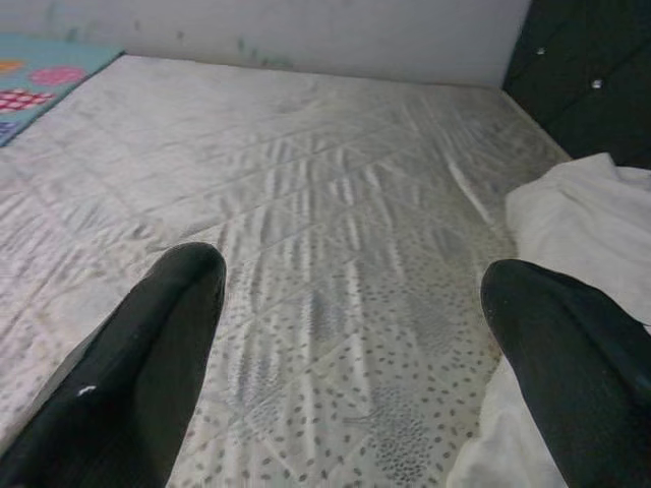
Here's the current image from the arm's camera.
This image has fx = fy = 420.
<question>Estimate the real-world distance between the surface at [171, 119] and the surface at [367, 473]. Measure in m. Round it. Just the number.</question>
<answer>0.86</answer>
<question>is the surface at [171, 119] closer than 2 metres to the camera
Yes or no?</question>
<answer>yes</answer>
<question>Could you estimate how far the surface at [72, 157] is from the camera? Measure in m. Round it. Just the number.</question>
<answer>0.79</answer>
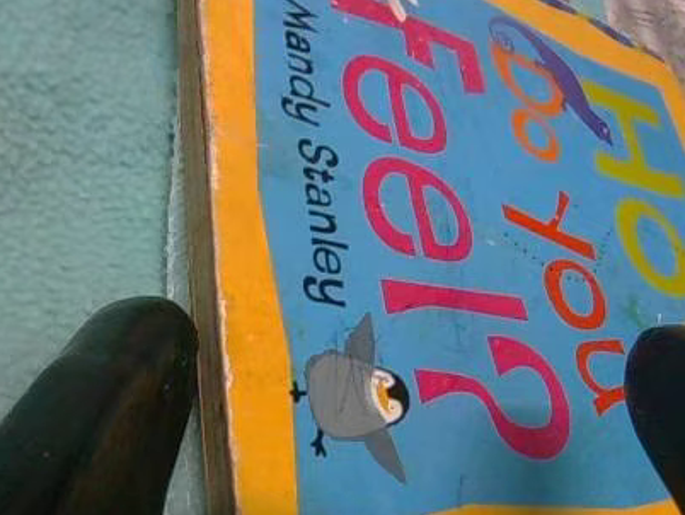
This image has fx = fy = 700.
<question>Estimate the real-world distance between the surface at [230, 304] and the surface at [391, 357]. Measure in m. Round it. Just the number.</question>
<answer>0.03</answer>
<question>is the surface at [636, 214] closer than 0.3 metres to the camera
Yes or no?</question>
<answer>yes</answer>
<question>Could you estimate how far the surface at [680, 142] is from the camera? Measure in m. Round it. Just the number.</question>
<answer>0.22</answer>
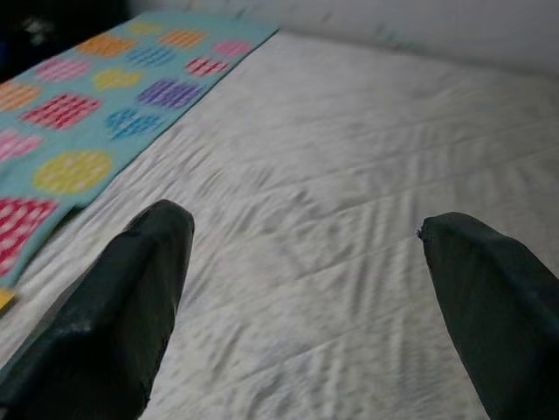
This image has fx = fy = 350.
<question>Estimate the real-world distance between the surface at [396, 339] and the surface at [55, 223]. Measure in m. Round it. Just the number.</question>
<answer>0.53</answer>
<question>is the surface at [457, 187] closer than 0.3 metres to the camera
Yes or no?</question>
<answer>no</answer>
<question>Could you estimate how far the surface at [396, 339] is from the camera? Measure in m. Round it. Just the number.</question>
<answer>0.45</answer>
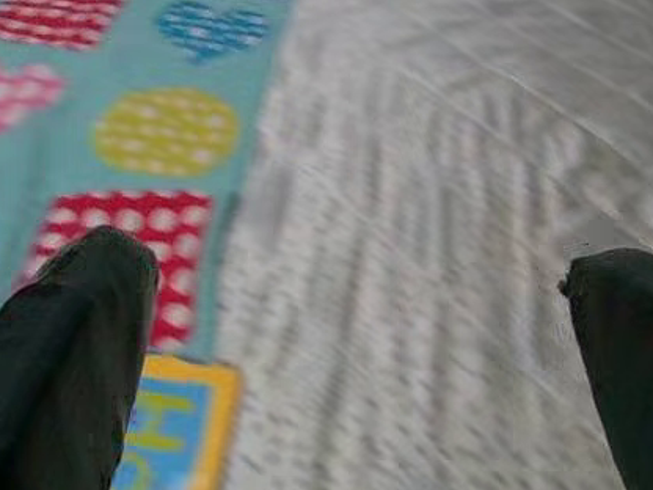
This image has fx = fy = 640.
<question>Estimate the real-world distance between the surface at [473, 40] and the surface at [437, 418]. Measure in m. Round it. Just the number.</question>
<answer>0.51</answer>
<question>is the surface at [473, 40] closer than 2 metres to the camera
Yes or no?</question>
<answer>yes</answer>
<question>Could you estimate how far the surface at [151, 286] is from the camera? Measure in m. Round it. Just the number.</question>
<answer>0.10</answer>
